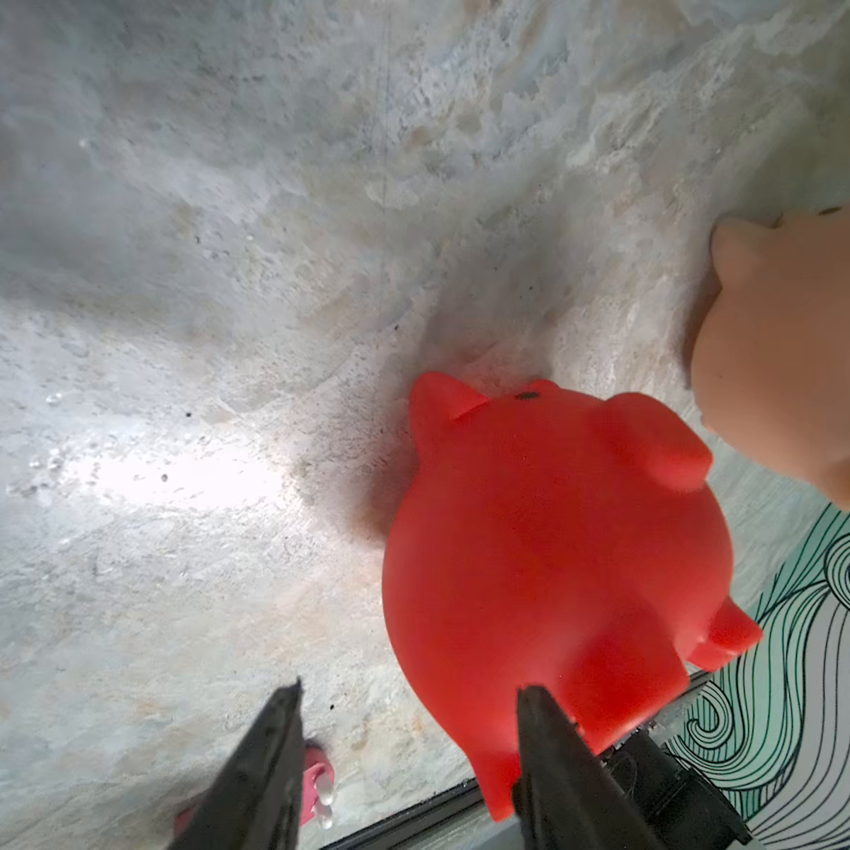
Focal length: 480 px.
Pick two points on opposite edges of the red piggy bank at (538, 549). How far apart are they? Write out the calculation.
Real size ≈ 10.7 cm
Opposite edges: (391, 641), (706, 446)
Size in pixels = √((706 − 391)² + (641 − 446)²) = 370 px
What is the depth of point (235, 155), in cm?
11.1
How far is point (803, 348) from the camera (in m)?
0.20
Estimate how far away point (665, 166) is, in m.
0.18
